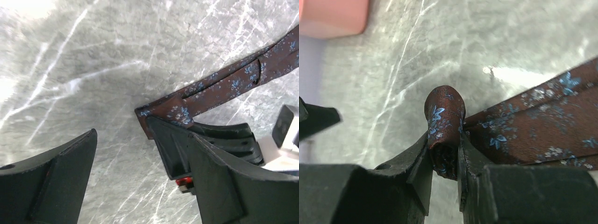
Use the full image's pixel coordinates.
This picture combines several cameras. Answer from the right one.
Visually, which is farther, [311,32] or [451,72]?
[311,32]

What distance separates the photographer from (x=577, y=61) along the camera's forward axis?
0.104 meters

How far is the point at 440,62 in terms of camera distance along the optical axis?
0.179 metres

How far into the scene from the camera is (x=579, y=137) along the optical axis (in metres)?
0.095

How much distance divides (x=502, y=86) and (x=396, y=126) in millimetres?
146

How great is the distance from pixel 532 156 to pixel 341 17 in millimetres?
312

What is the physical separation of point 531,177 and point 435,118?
0.078m

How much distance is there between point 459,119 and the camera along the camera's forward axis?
112 millimetres

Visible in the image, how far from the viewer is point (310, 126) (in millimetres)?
156

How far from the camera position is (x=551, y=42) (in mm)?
113

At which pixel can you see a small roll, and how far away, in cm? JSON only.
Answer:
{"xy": [445, 122], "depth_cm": 10.4}

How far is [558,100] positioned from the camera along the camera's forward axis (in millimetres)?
104

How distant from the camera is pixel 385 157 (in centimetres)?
24.3

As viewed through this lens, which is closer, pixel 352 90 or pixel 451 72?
pixel 451 72

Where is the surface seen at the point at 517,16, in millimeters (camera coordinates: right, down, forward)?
(46, -67, 128)

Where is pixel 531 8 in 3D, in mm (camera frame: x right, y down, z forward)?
(53, -69, 122)

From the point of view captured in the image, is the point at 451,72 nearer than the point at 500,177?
No

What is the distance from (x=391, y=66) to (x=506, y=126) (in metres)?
0.180
